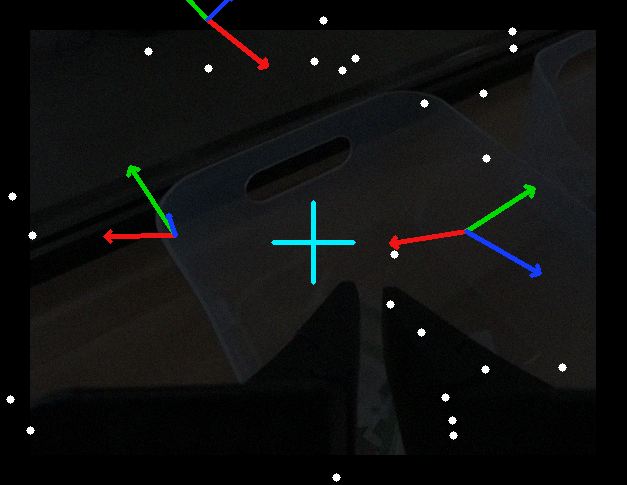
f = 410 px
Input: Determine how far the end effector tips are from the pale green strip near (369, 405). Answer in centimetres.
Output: 8.9 centimetres.
